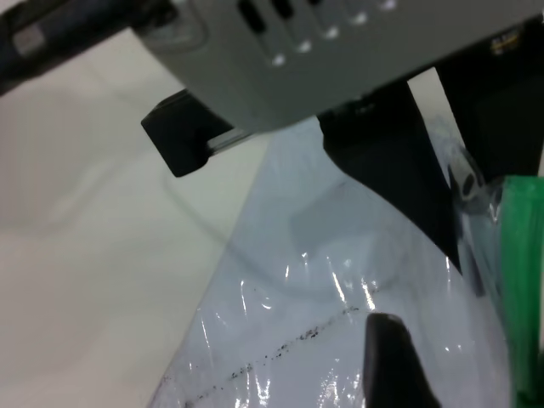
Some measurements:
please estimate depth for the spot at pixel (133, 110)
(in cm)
37.4 centimeters or so.
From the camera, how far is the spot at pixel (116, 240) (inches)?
Somewhere near 13.5 inches.
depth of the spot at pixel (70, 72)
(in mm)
I'd say 404 millimeters.
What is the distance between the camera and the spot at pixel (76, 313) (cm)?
I'd say 33.5 centimeters.
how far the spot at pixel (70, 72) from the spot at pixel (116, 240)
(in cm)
My estimate is 15.0 centimeters.
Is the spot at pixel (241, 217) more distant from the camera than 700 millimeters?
No.
